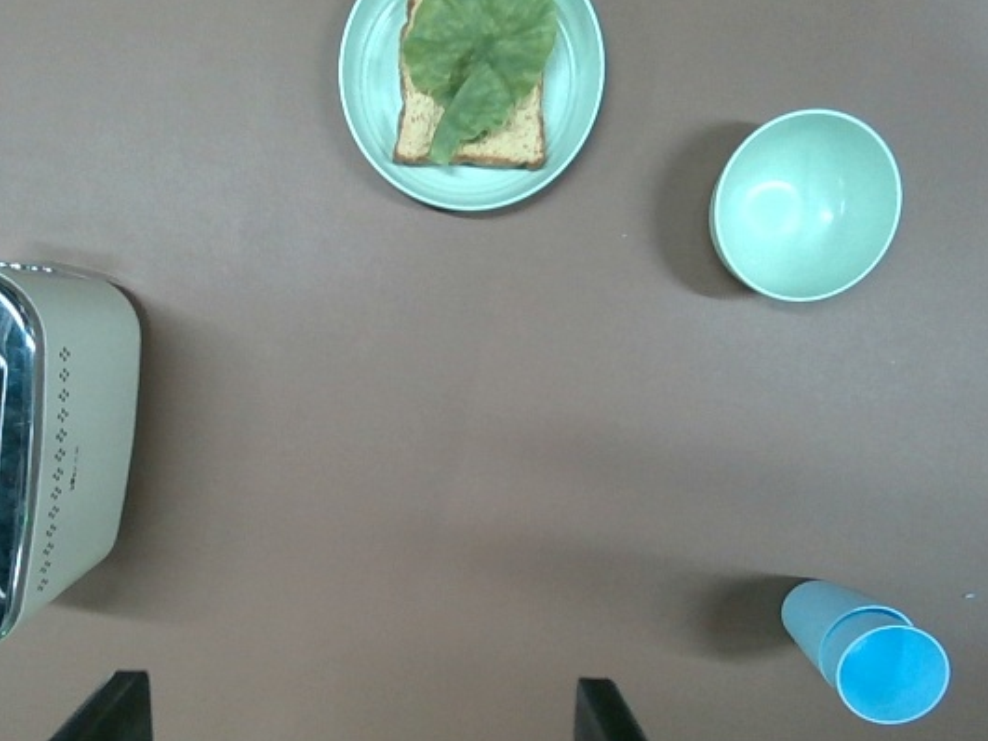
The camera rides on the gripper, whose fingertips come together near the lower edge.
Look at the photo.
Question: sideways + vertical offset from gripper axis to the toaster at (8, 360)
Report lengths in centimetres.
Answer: It's 23.2 centimetres left and 8.9 centimetres up in the gripper's frame.

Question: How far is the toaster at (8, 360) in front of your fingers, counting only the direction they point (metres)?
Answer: Roughly 0.276 metres ahead of the tips.

